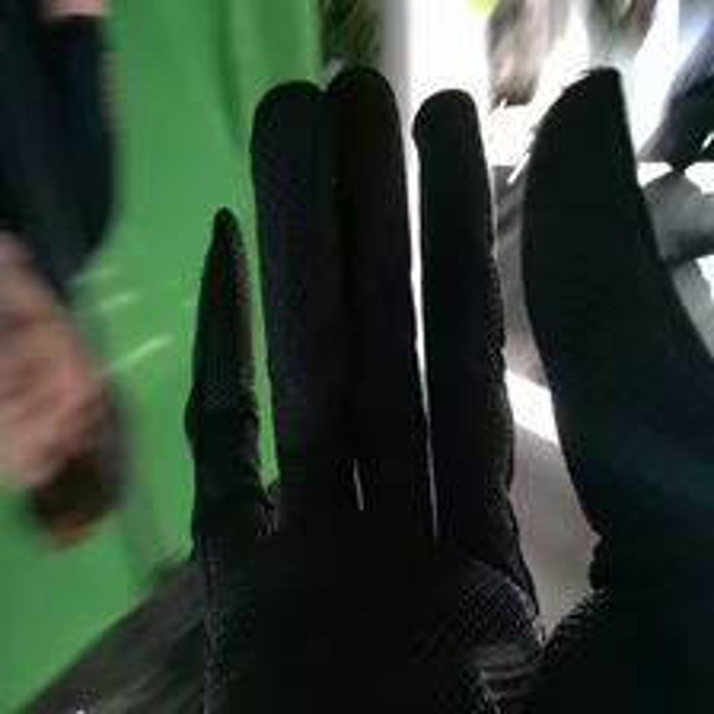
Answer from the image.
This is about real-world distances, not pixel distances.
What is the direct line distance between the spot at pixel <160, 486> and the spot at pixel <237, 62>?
About 92.2 cm.
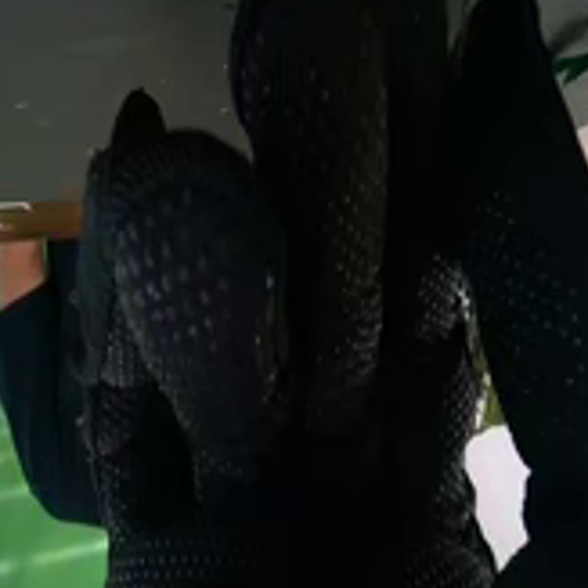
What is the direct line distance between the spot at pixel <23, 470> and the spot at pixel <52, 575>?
About 61.6 cm.
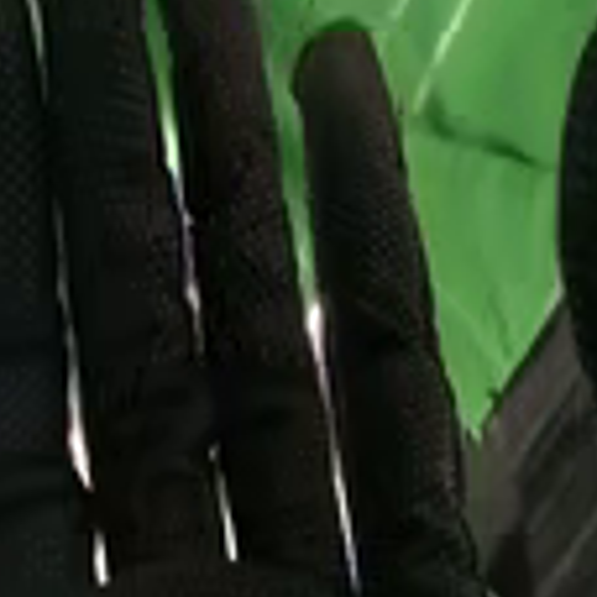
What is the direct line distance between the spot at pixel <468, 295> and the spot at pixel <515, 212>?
About 16.0 cm.
